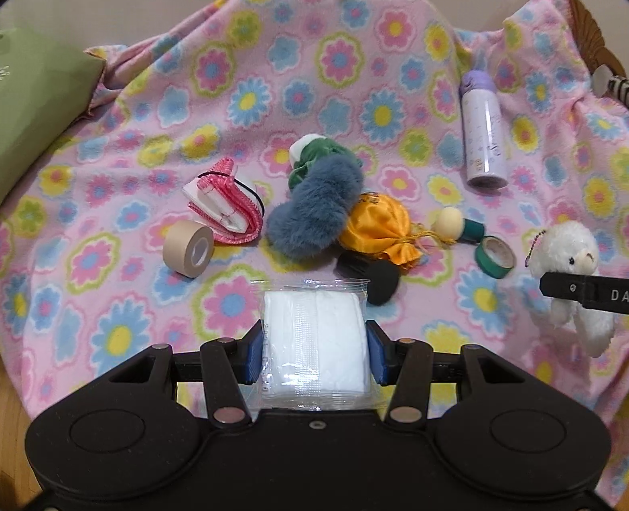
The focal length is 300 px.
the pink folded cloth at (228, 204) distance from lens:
26.4 cm
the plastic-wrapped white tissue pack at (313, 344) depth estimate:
12.4 cm
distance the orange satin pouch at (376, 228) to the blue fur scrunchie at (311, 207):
6.5 cm
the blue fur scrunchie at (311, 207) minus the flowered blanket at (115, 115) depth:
-11.9 cm
